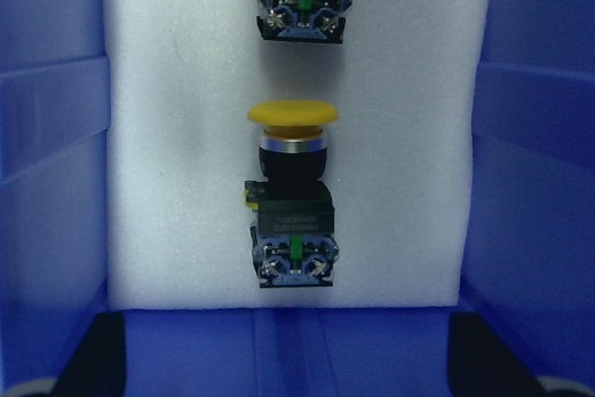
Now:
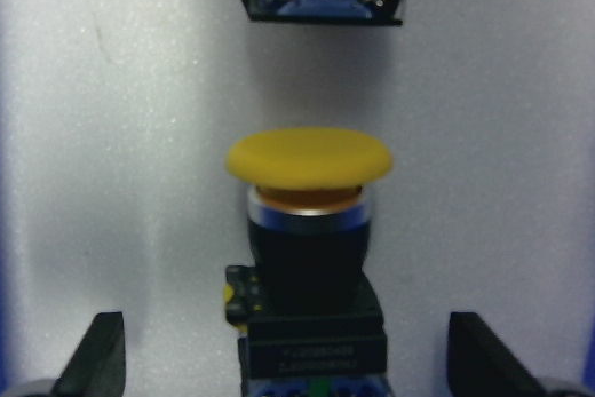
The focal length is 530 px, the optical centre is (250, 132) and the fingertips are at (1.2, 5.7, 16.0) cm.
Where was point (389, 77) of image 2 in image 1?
[342, 71]
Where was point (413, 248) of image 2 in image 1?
[356, 174]
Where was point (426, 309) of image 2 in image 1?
[363, 212]
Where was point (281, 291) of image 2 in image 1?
[277, 186]
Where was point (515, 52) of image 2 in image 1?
[415, 58]
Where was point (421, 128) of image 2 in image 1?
[361, 102]
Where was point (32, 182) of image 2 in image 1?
[132, 129]
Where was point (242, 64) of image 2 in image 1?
[257, 63]
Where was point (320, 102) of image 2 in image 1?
[302, 85]
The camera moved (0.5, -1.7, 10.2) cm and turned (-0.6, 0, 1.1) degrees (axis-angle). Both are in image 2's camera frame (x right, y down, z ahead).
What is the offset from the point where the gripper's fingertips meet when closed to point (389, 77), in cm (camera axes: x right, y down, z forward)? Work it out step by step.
In image 1: (342, 71)
Lens distortion: small
With the camera's turn undone = (342, 71) rotated by (0.6, 0, -1.1) degrees = (341, 64)
Shift in x = 341 - 389 = -48 px
Pixels from centre = 341 - 250 = 91 px
Depth = (focal length × move right - pixels from centre × move ahead) / shift = (530 × 0.5 - 91 × 10.2) / (-48) = (265 - 928.2) / (-48) = -663.2 / (-48) = 13.8 cm
Right of the camera = (x - centre x) × depth / focal length = (389 - 250) × 13.8 / 530 = 3.6 cm
Down from the camera = (y - centre y) × depth / focal length = (77 - 132) × 13.8 / 530 = -1.4 cm
Offset = (right, down, depth) - fingertips = (3.6, -1.4, 13.8) - (1.2, 5.7, 16.0) = (2.4, -7.1, -2.2) cm
Is that point where the fingertips would close? no
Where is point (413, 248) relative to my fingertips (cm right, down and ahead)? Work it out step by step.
In image 1: (356, 174)
Lens distortion: small
With the camera's turn undone = (356, 174) rotated by (0.6, 0, -1.1) degrees = (357, 166)
Shift in y = 166 - 248 = -82 px
Pixels from centre = 166 - 132 = 34 px
Depth = (focal length × move down - pixels from centre × move ahead) / shift = (530 × (-1.7) - 34 × 10.2) / (-82) = (-901 - 346.8) / (-82) = -1247.8 / (-82) = 15.2 cm
Right of the camera = (x - centre x) × depth / focal length = (413 - 250) × 15.2 / 530 = 4.7 cm
Down from the camera = (y - centre y) × depth / focal length = (248 - 132) × 15.2 / 530 = 3.3 cm
Offset = (right, down, depth) - fingertips = (4.7, 3.3, 15.2) - (1.2, 5.7, 16.0) = (3.5, -2.4, -0.8) cm
Is that point where the fingertips would close? no
